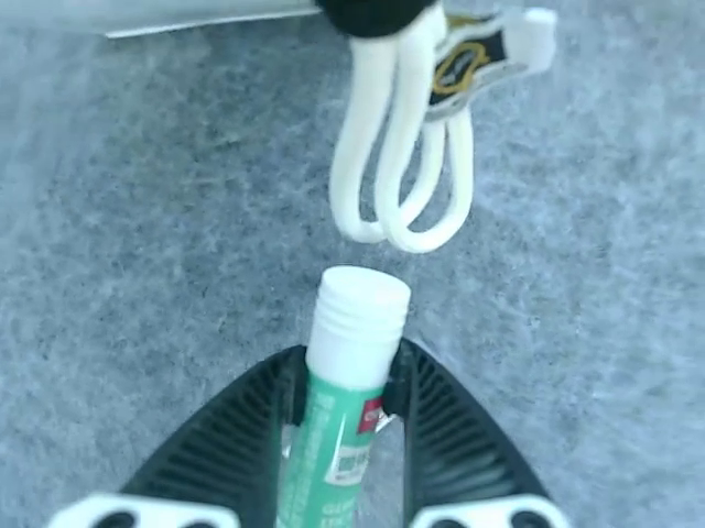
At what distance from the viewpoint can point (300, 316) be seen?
0.18 m

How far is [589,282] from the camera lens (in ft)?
0.54

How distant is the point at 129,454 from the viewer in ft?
0.66

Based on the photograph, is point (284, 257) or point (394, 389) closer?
point (394, 389)

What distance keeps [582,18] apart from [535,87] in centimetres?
2.6

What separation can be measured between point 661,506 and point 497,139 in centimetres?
13.3

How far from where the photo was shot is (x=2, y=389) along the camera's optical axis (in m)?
0.21

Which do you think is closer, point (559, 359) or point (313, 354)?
point (313, 354)

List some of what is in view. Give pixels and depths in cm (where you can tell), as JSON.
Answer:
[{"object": "green glue stick", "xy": [342, 373], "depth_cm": 11.2}, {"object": "dark tag", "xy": [467, 61]}]

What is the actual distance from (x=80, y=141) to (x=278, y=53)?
0.09 m

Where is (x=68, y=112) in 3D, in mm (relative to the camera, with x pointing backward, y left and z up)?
(-201, 119, 61)

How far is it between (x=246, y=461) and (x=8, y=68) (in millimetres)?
210

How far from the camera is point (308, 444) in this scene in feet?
0.38

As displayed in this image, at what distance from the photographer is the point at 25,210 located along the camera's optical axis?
20.6 centimetres

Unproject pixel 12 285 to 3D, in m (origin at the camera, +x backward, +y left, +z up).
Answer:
(-0.208, 0.147, -0.009)

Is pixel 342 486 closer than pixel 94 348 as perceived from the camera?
Yes

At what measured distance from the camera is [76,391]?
204 mm

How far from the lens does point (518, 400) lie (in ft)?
0.56
